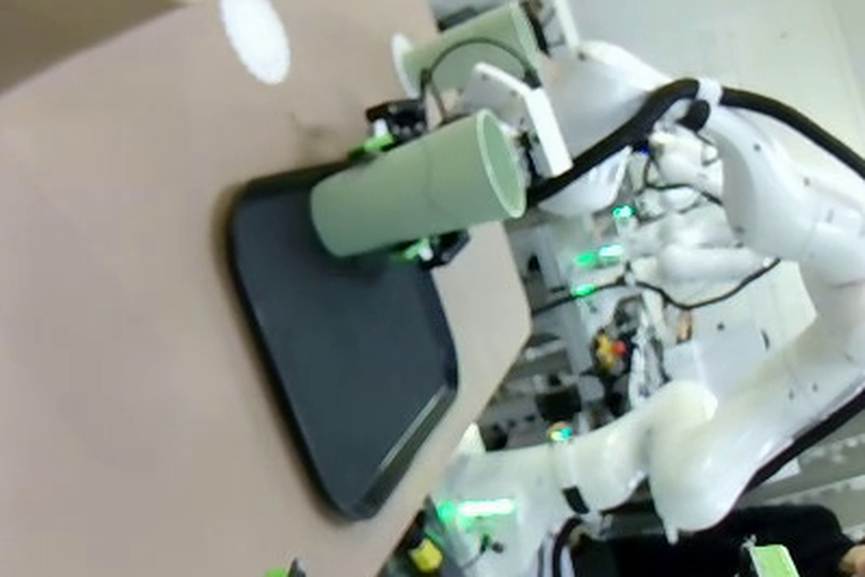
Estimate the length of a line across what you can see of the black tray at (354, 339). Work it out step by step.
True size: about 26.3 cm
Edges: (291, 172), (406, 469)
Apparent size = sqrt((406 - 291)^2 + (469 - 172)^2) = 318 px
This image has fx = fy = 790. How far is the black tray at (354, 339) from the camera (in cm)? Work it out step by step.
Distance from the camera = focal length * true size / apparent size = 790 * 26.3 / 318 = 65.3 cm
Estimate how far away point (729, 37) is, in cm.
449.4
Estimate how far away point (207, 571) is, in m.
0.408
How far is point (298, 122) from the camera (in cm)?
65.5
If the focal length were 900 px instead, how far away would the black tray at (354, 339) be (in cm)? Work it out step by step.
Distance from the camera = focal length * true size / apparent size = 900 * 26.3 / 318 = 74.4 cm
